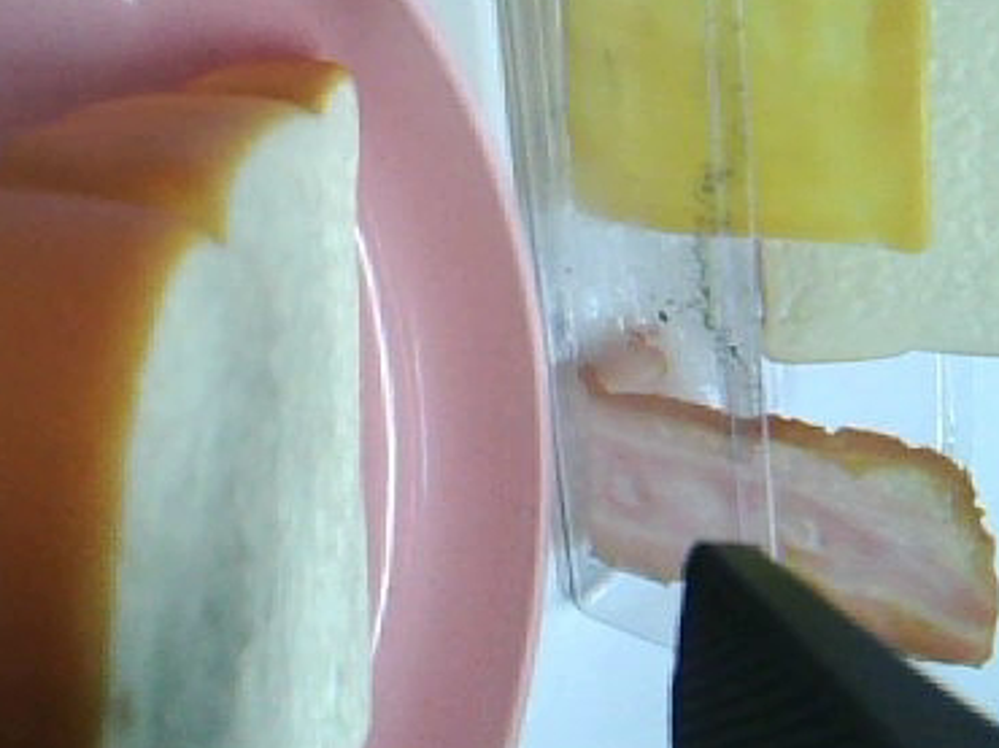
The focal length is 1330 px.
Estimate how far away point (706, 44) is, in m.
0.240
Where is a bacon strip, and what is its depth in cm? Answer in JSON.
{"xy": [881, 525], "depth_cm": 24.3}
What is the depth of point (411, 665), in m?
0.230
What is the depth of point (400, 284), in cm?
22.0
